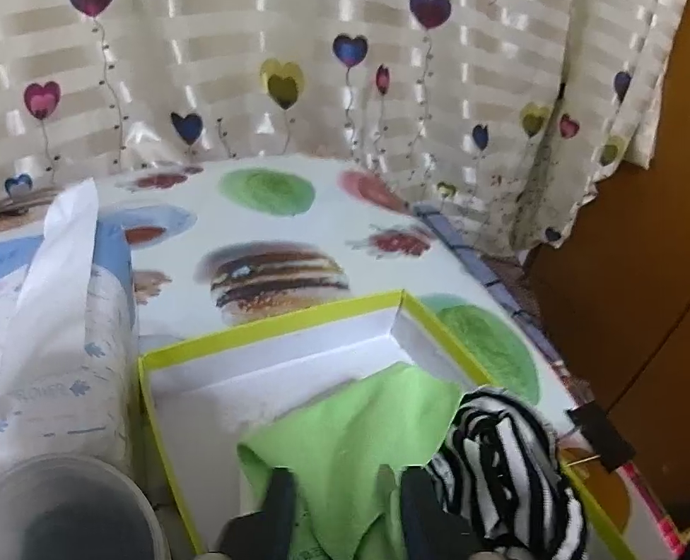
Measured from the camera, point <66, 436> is 11.2 centimetres away.
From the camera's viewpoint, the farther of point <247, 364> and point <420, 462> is point <247, 364>.
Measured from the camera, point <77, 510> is 10.3 centimetres away.
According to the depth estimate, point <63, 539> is 9.8 centimetres from the camera.
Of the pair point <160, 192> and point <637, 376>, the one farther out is point <637, 376>.
